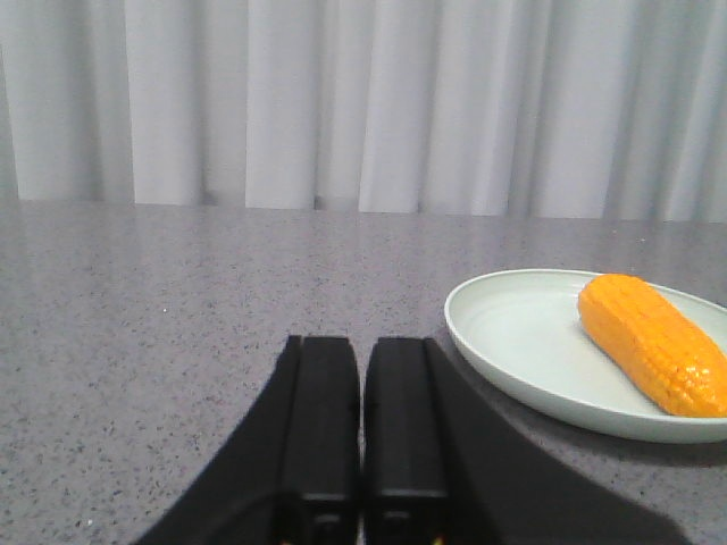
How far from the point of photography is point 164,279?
1.533ft

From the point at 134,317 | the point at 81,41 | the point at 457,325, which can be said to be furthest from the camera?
the point at 81,41

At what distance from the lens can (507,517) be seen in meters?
0.062

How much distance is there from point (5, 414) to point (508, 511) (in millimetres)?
300

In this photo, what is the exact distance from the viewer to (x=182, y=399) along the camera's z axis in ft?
0.985

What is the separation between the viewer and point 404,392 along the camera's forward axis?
0.317 feet

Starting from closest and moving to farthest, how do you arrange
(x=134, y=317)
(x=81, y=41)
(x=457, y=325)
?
(x=457, y=325) → (x=134, y=317) → (x=81, y=41)

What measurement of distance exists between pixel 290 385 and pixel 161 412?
223 mm

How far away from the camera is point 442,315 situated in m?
0.420

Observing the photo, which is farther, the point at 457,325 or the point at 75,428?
the point at 457,325

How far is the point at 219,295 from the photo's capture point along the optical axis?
0.439 m

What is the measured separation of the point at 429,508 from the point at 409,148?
2.150 feet

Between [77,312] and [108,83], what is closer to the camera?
[77,312]

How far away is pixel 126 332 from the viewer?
1.227ft

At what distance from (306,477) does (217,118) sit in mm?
693

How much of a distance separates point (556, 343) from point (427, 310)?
96 millimetres

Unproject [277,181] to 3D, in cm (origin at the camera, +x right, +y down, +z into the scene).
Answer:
(-11.2, -8.5, 71.8)

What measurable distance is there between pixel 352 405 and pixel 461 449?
0.87 inches

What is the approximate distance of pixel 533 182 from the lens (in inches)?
28.95

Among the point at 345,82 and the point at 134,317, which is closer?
the point at 134,317

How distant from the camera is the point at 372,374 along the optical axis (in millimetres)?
104

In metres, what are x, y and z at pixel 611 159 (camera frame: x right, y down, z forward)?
(0.311, -0.110, 0.705)

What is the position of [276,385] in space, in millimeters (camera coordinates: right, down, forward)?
(-15, 23, 94)
